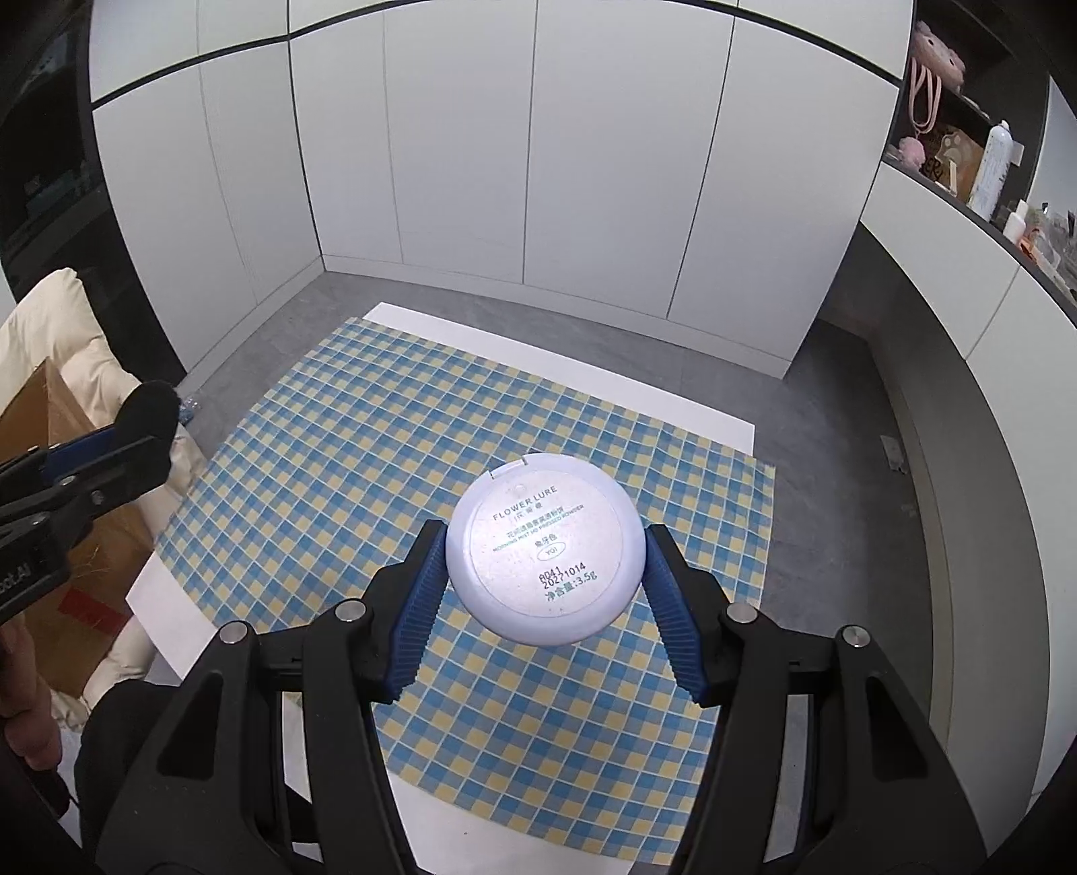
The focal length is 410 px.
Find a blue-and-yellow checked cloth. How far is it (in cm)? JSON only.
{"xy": [581, 746], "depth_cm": 23.9}
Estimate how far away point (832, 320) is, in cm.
148.8
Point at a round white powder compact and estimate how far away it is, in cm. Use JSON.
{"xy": [544, 548], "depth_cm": 10.6}
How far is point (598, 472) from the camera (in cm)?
11.9
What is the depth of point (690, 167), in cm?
84.2
